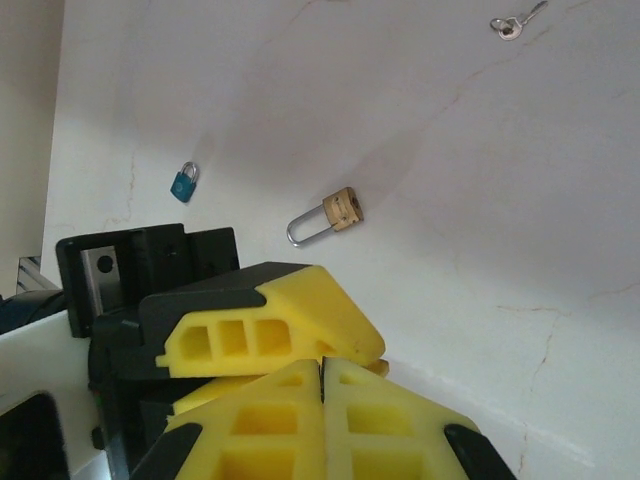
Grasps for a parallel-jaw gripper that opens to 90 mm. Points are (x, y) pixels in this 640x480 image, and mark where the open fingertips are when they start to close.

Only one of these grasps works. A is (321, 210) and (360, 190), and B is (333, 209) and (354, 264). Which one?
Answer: A

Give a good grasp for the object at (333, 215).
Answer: [[321, 221], [369, 197]]

